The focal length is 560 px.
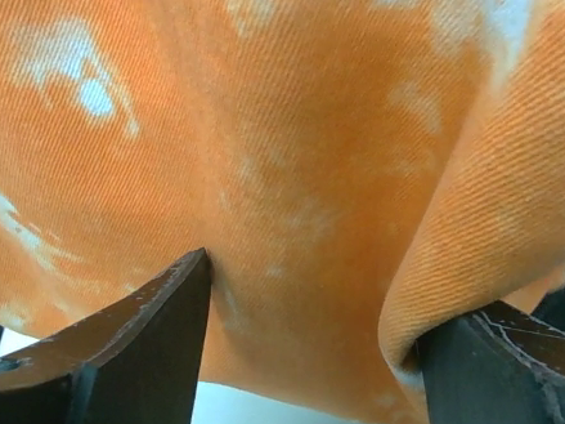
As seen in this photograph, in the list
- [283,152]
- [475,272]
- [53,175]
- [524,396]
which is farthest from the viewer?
[53,175]

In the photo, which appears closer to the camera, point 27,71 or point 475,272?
point 475,272

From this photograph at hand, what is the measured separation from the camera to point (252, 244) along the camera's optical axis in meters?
0.14

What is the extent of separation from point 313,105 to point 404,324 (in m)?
0.05

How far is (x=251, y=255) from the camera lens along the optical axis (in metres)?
0.14

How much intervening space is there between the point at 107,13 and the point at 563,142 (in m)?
0.10

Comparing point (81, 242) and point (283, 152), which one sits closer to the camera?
point (283, 152)

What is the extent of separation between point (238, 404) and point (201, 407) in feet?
0.07

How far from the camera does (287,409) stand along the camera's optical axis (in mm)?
340

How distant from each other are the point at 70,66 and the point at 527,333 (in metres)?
0.11

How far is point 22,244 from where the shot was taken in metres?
0.17

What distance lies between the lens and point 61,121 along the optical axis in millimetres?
139

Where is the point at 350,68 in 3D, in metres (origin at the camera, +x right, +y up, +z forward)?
(0.014, 0.028, 0.109)

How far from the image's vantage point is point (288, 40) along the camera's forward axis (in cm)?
10.5

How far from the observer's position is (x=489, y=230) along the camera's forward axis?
9.0 centimetres

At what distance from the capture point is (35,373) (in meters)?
0.07

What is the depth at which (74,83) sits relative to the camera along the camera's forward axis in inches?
5.25

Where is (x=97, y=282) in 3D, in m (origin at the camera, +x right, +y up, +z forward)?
(-0.054, -0.021, 0.166)

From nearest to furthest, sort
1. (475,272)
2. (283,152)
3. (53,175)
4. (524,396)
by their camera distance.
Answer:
1. (524,396)
2. (475,272)
3. (283,152)
4. (53,175)

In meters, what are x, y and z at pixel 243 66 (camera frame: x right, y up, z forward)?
(-0.007, 0.029, 0.110)

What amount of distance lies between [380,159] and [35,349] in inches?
3.00

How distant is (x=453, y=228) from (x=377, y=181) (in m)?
0.03

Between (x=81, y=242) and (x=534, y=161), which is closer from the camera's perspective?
(x=534, y=161)
